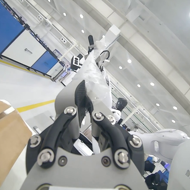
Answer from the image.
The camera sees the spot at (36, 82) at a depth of 3.4 m.
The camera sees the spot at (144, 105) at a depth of 7.8 m.
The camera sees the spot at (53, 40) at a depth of 6.2 m.
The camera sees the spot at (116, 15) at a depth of 4.8 m.
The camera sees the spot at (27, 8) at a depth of 5.1 m.
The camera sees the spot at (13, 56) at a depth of 2.7 m.
